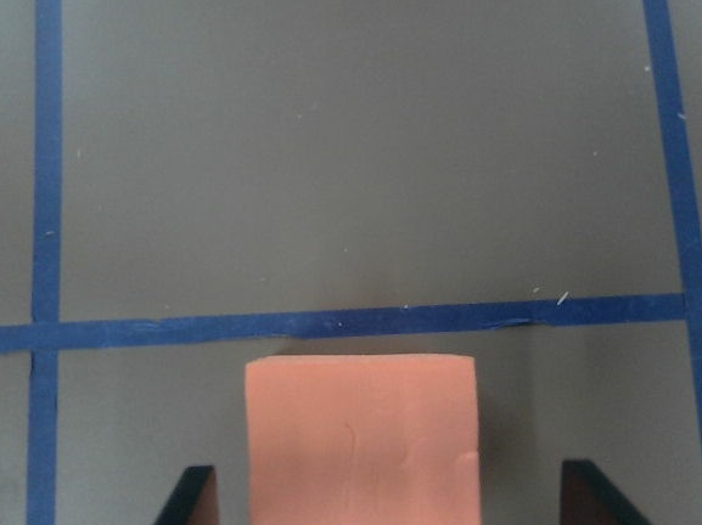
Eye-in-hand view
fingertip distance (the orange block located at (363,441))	1.1 in.
